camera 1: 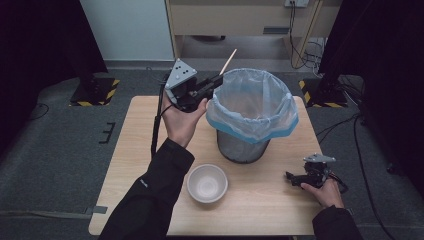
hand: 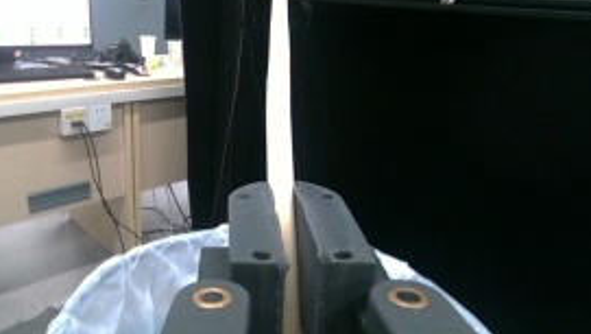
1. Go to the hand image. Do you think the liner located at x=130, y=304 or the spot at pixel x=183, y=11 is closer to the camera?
the liner located at x=130, y=304
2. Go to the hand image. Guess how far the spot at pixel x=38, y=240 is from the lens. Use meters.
1.9 metres
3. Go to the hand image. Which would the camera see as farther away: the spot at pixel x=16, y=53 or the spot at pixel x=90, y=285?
the spot at pixel x=16, y=53
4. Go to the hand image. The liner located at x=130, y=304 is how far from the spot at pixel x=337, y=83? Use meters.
1.2 metres
